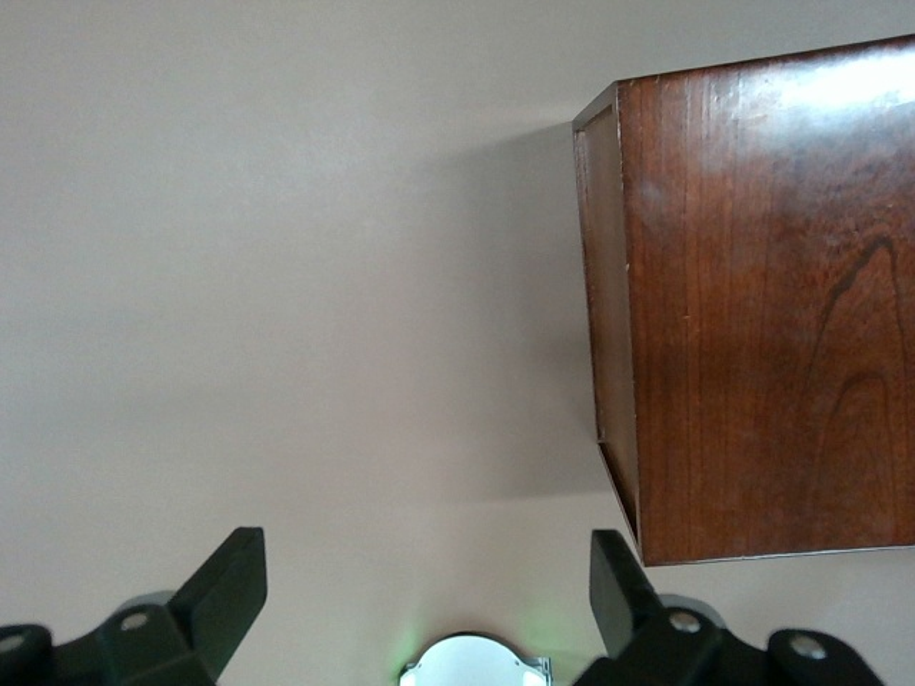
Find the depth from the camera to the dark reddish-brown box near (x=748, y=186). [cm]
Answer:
Approx. 34.3cm
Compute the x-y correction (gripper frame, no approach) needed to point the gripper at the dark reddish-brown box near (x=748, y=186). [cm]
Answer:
Right: 18.8cm, up: 14.7cm
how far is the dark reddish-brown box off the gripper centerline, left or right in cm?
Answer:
Right: 18.8cm
